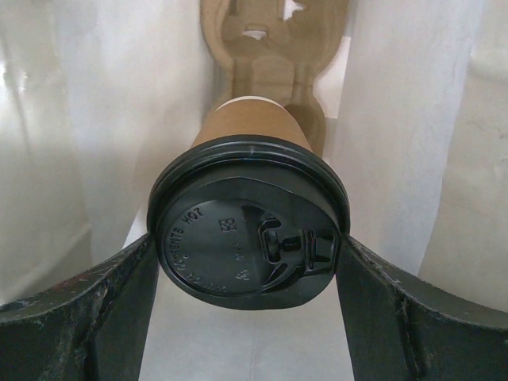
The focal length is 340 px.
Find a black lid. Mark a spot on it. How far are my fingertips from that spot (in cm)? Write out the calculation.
Where the fingertips would meet: pixel (249, 240), depth ≈ 14.9 cm
Black lid: pixel (249, 205), depth ≈ 12.6 cm
Forward = object depth - fingertip depth = 12.6 - 14.9 = -2.3 cm
Right of the fingertips ≈ 0.1 cm
Down from the fingertips ≈ -1.6 cm
Straight-line distance = √(forward² + right² + down²) = √((-2.3)² + 0.1² + (-1.6)²) = 2.8 cm
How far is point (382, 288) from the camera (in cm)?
9.2
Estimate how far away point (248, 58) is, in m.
0.23
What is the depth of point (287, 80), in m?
0.24
